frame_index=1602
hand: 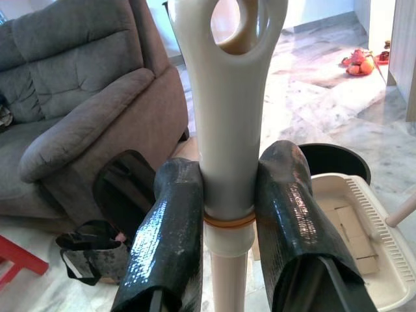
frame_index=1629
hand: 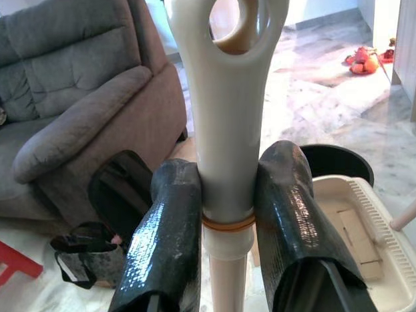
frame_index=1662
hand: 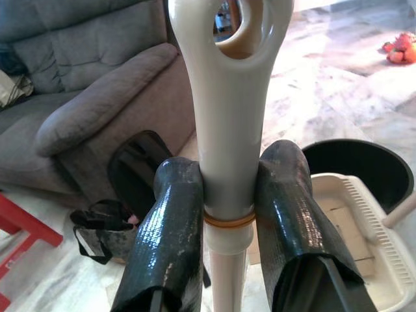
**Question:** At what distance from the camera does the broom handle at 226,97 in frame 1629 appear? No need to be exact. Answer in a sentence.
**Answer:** The camera is 7cm from the broom handle at 226,97 in frame 1629.

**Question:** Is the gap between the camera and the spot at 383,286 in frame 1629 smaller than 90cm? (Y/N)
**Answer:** Y.

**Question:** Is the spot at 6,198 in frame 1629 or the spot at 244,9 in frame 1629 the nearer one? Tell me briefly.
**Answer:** Looks like the spot at 244,9 in frame 1629.

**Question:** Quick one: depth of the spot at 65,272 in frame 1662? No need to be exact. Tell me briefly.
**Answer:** Maybe 103cm.

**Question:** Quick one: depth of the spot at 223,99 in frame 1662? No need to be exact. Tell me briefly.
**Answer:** Somewhere near 7cm.

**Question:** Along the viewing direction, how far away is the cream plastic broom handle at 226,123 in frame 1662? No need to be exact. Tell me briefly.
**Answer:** Estimated at 7cm.

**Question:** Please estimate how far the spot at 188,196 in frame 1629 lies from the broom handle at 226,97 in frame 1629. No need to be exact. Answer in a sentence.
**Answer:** My estimate is 3cm.

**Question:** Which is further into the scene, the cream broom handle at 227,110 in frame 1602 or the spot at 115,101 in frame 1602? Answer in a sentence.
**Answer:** The spot at 115,101 in frame 1602 is farther.

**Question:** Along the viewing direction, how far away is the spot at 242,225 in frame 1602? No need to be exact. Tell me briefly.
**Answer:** Estimated at 10cm.

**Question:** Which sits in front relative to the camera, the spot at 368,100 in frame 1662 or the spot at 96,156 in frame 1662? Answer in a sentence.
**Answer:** The spot at 96,156 in frame 1662 is in front.

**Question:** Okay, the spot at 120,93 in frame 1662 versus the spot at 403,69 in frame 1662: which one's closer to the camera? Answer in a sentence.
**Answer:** The spot at 120,93 in frame 1662 is nearer.

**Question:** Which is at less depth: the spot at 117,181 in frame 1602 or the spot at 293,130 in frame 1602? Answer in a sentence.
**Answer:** It looks like the spot at 117,181 in frame 1602 is nearer.

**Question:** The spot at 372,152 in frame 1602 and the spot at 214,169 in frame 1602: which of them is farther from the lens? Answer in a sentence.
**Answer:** The spot at 372,152 in frame 1602 is further away.

